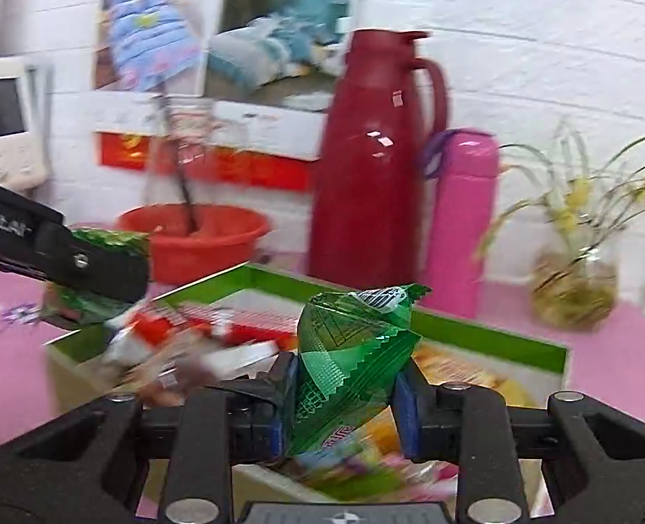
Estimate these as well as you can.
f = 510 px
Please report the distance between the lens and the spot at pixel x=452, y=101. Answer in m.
About 0.597 m.
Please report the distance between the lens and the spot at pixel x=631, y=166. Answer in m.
About 0.551 m.
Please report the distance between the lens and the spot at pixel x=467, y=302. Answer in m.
About 0.504 m.
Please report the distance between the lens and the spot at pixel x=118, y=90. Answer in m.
About 0.688 m.
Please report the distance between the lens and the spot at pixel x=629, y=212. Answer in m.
About 0.551 m.
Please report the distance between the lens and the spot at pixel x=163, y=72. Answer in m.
About 0.661 m.
